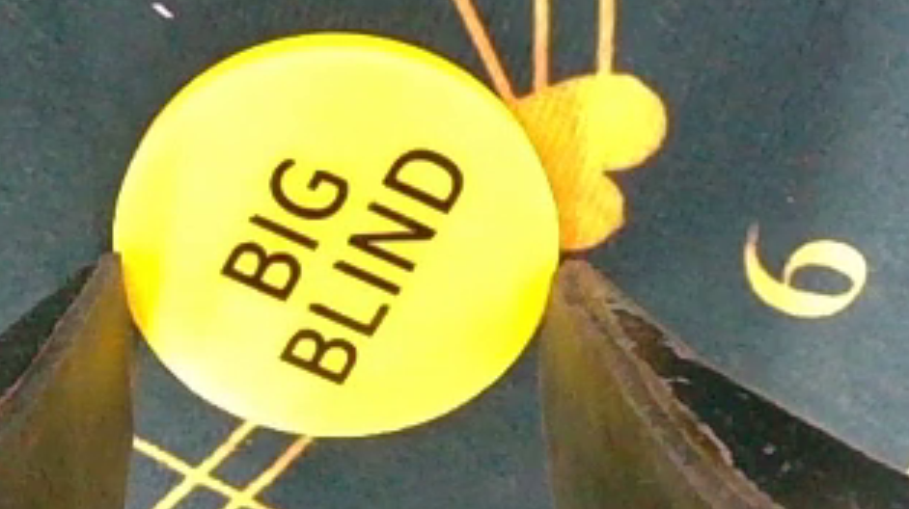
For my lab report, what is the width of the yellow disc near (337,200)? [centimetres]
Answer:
Approximately 5.0 cm
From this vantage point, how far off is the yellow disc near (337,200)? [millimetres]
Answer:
Approximately 138 mm
